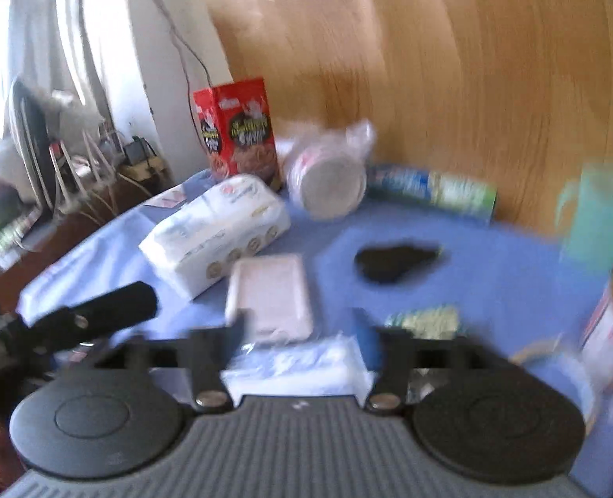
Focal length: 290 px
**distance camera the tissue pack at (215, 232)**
About 27.2 cm.

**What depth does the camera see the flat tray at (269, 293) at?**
Depth: 24.2 cm.

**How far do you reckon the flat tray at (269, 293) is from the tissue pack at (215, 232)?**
Looks like 8.4 cm.

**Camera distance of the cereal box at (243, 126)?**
37.0 cm from the camera.

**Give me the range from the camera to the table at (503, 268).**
The camera is 23.5 cm from the table at (503, 268).

